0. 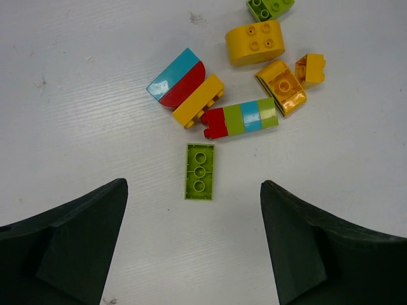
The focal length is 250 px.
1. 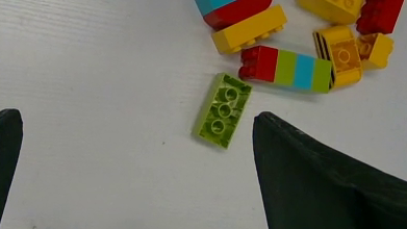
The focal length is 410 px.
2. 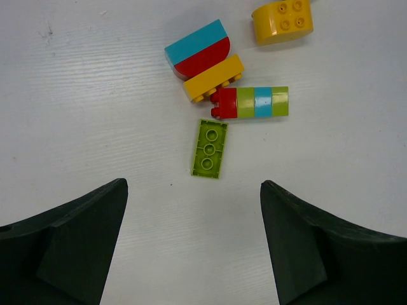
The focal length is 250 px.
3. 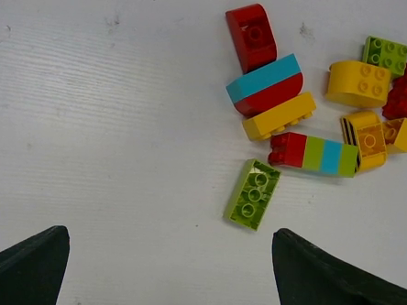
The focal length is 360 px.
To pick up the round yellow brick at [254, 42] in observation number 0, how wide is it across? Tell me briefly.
Looks like 5.9 centimetres.
